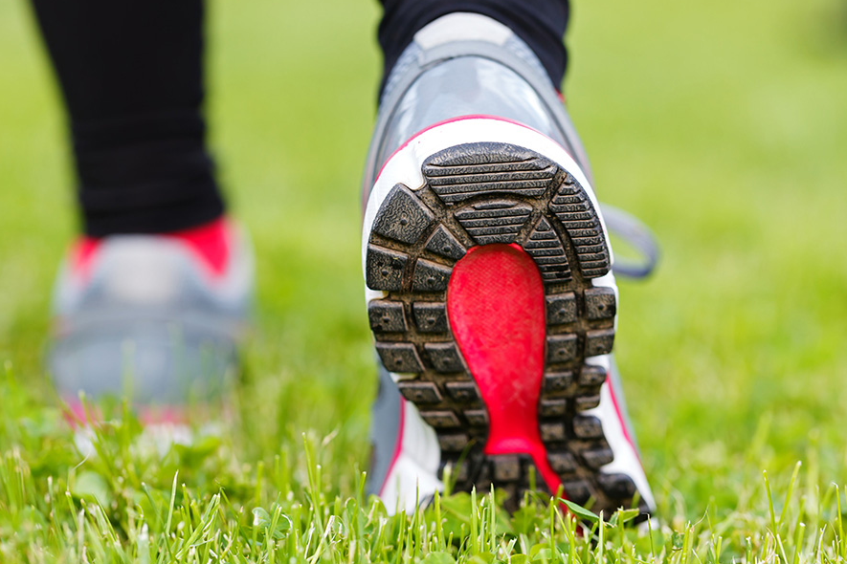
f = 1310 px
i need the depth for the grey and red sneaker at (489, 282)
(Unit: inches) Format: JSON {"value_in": 16.4}
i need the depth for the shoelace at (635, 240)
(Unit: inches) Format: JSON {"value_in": 21.4}
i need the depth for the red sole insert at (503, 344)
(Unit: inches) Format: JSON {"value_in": 16.7}
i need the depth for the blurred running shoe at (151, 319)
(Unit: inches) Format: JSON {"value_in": 23.9}
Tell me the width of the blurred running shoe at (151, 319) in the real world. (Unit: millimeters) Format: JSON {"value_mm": 89}
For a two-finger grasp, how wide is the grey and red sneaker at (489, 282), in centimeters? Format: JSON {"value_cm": 7.9}
